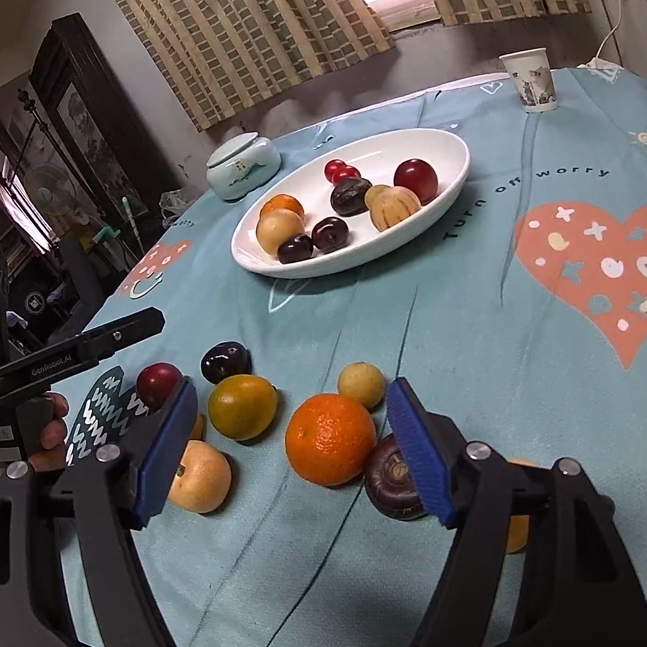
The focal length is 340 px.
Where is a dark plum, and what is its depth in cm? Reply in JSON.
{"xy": [225, 362], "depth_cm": 22.9}
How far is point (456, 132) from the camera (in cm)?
36.1
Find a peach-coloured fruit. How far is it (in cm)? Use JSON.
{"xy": [200, 477], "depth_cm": 15.7}
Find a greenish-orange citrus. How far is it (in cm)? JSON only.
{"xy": [242, 407], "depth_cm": 17.9}
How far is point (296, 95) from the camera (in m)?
1.108
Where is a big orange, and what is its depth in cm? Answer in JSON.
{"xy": [331, 438], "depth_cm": 13.6}
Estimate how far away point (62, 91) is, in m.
1.234
